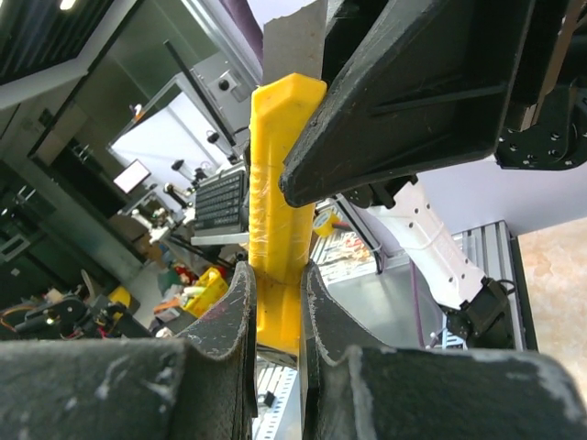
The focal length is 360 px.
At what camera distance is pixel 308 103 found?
10.9cm

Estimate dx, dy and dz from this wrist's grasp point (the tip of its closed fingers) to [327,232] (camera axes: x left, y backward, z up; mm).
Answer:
(-124, -1113, -13)

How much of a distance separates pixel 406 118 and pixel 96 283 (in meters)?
5.946

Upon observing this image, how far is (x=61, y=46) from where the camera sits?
4.205 m

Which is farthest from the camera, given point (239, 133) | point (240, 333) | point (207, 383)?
point (239, 133)

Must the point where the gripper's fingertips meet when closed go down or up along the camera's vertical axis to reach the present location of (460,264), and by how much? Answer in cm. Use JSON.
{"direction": "down", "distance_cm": 3.6}

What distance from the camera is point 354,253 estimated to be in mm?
1067

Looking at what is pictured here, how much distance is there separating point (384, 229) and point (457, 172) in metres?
0.222

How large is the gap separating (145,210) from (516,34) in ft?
13.111

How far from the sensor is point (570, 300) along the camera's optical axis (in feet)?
1.848

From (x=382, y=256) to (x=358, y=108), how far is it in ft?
2.829

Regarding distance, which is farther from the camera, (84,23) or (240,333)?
(84,23)

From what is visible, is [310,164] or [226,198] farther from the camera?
[226,198]

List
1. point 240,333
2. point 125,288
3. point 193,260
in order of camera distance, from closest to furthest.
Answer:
point 240,333 → point 193,260 → point 125,288

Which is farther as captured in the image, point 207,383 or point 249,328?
point 249,328

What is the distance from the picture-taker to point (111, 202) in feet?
16.654

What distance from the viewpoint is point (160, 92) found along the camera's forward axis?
3.929m

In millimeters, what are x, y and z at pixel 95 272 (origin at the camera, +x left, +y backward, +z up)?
(2919, -5269, -734)

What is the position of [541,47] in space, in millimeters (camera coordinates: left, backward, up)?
(-84, -120, 59)

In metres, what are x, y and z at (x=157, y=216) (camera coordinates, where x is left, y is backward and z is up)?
(1.394, -3.671, 0.064)

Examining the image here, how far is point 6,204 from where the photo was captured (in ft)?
16.086

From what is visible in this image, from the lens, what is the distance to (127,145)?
161.73 inches

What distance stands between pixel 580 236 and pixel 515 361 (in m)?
0.780

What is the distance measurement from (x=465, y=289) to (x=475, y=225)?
0.375 meters

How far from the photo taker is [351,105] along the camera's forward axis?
0.106 m

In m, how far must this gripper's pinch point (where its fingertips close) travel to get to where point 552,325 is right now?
0.587

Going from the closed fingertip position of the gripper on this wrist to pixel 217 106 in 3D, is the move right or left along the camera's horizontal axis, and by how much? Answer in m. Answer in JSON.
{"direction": "left", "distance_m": 0.167}
